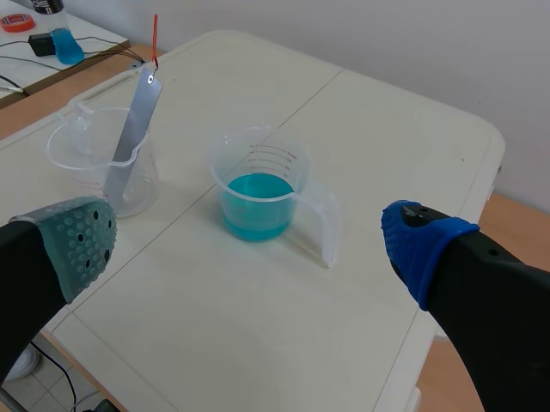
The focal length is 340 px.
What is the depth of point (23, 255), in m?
0.081
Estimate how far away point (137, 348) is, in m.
0.277
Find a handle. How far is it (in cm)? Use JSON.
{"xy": [318, 197], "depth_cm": 29.3}
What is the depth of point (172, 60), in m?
0.568
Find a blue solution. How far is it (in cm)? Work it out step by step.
Location: (70, 53)
Opposite edges: (56, 50), (75, 41)
Size in pixels = sqrt((75 - 56)**2 + (50 - 41)**2) = 21 px
Real size ~ 5.7 cm
Distance = focal length * real size / size in pixels = 340 * 5.7 / 21 = 92.3 cm
